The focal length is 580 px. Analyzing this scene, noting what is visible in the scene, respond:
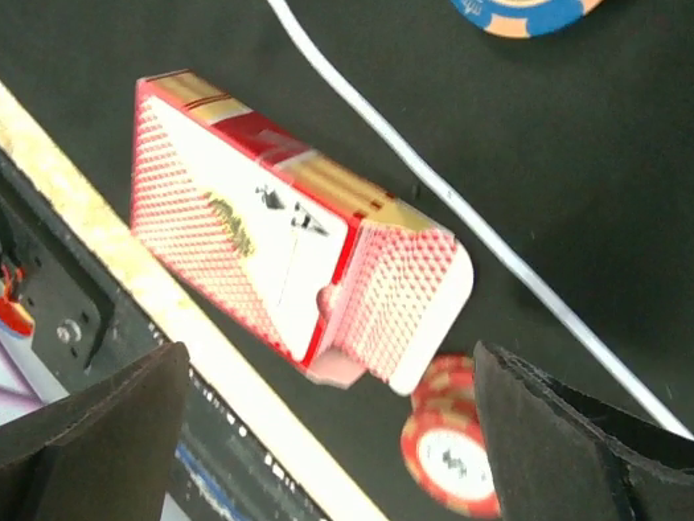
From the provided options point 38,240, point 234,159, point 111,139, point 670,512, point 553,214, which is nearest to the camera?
point 670,512

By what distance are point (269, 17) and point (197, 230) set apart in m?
0.072

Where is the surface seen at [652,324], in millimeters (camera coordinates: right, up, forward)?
(76, -16, 144)

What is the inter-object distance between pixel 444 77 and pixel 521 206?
39 mm

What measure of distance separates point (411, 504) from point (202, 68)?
0.596 ft

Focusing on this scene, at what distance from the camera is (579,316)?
15.4 cm

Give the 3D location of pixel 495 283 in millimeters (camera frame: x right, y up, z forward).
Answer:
(42, -7, 165)

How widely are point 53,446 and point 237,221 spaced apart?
111 mm

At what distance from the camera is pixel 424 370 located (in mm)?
188

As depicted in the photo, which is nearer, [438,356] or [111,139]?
[438,356]

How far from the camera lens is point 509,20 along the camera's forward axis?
0.119 meters

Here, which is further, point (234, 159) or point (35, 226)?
point (35, 226)

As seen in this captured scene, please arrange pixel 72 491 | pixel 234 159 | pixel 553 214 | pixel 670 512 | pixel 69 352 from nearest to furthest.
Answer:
pixel 670 512, pixel 72 491, pixel 553 214, pixel 234 159, pixel 69 352

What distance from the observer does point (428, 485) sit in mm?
190

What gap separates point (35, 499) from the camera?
0.072m

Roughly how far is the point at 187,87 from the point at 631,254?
0.142 metres

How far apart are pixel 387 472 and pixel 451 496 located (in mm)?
45

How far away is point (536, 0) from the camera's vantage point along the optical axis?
0.115 m

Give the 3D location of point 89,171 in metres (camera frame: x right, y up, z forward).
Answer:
(-0.117, 0.041, 0.259)

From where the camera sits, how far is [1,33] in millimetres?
253

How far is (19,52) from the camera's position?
0.826 ft

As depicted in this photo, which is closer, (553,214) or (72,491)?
(72,491)

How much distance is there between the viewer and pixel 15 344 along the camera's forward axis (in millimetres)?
386
